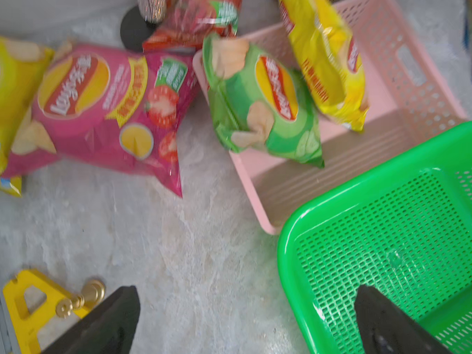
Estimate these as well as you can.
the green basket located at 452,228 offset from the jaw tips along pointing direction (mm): 225
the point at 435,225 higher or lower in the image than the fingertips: higher
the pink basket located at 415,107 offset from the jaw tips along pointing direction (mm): 324
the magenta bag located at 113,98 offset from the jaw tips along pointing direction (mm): 213
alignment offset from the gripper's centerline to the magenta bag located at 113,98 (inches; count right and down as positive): -6.3, -0.8
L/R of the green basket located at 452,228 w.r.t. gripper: right
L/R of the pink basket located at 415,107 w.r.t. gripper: right
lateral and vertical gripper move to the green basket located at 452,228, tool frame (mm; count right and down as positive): 325, 176
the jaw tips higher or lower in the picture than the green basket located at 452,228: lower
